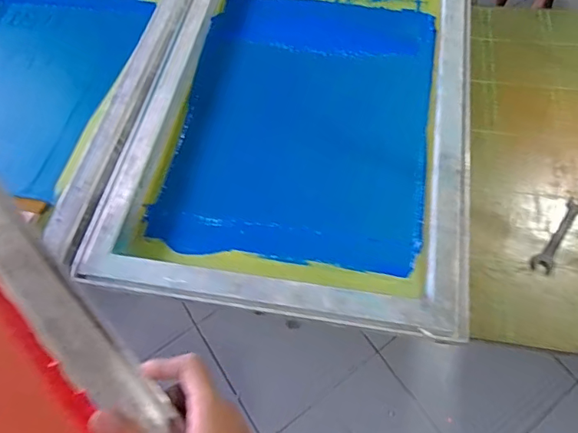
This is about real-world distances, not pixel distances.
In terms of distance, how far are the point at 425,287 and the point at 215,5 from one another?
23.03 inches

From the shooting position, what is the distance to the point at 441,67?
0.69m

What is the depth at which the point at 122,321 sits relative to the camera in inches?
55.69

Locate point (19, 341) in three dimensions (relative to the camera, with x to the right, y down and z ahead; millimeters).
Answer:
(-222, 101, 417)

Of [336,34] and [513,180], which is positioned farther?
[336,34]

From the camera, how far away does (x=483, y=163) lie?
0.65 meters

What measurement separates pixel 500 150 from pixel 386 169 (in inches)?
6.77

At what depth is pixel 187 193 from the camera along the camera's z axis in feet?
2.19

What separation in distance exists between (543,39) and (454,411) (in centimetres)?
102.4

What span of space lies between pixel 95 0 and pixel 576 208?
0.89 metres

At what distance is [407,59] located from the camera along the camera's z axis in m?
0.73

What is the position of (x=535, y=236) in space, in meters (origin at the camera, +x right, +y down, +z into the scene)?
(0.315, 0.024, 0.595)

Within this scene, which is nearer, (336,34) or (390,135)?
(390,135)

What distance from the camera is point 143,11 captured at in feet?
2.79

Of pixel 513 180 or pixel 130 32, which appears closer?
pixel 513 180

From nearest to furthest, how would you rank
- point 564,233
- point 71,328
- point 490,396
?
point 71,328 → point 564,233 → point 490,396

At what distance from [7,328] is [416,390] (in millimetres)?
1204

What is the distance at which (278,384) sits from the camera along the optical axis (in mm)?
1474

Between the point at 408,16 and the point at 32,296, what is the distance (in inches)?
26.75

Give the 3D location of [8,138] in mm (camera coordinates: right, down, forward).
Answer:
(-427, -121, 734)

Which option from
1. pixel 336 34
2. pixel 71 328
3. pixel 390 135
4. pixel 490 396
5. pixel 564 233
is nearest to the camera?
pixel 71 328

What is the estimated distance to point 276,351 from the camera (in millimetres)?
1492

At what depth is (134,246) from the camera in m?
0.64
